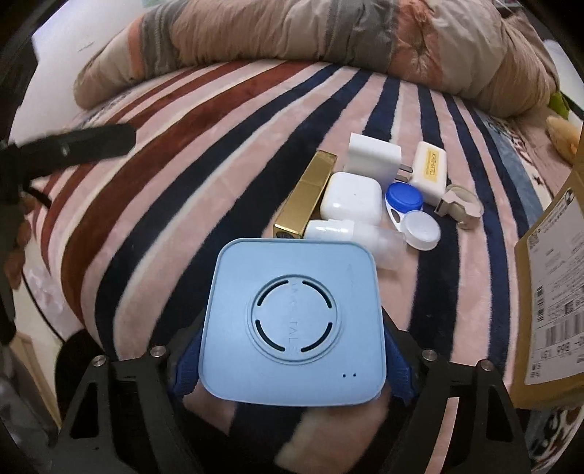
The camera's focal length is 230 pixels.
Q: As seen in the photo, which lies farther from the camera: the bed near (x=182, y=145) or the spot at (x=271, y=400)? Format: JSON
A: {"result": "bed near (x=182, y=145)"}
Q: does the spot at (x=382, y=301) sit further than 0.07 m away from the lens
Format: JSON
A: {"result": true}
